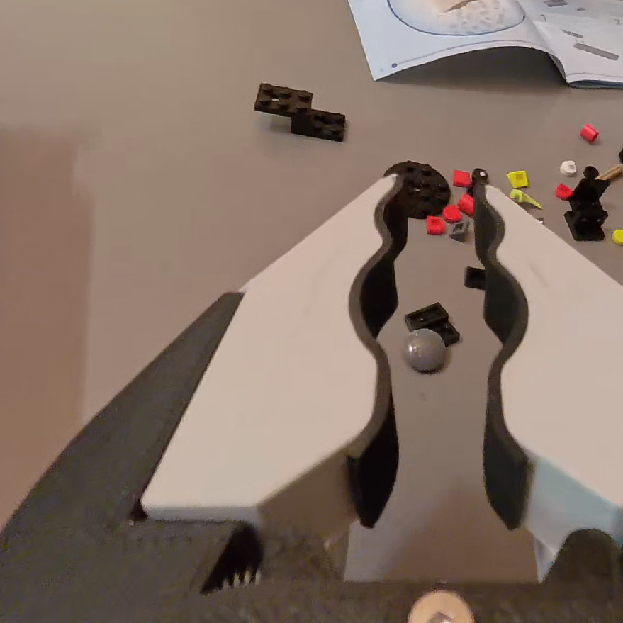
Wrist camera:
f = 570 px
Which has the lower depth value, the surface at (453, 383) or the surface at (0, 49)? the surface at (453, 383)
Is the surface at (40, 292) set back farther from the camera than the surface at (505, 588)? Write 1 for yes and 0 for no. 1
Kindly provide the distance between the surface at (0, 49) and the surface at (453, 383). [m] around 0.240 m
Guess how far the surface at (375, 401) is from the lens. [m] around 0.078 m
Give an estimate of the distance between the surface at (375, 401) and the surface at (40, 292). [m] around 0.169 m
